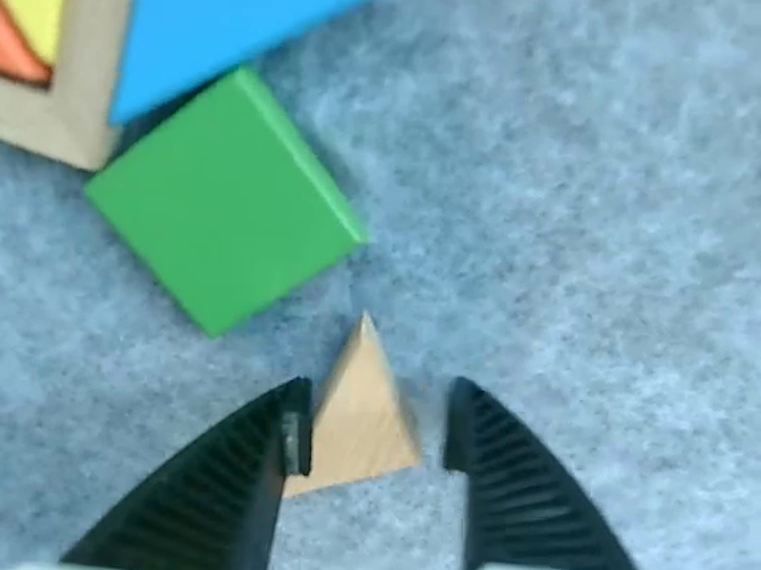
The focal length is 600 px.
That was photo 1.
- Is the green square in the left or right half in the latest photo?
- left
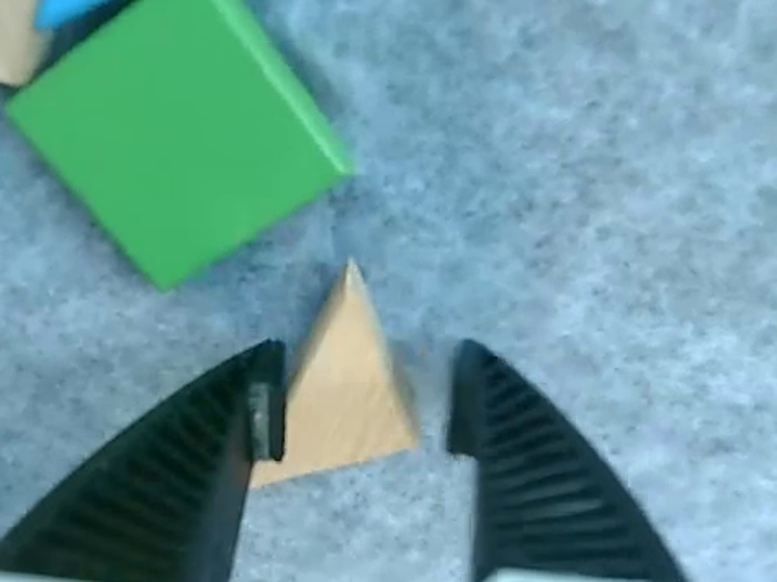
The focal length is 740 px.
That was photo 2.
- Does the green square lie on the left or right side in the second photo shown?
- left
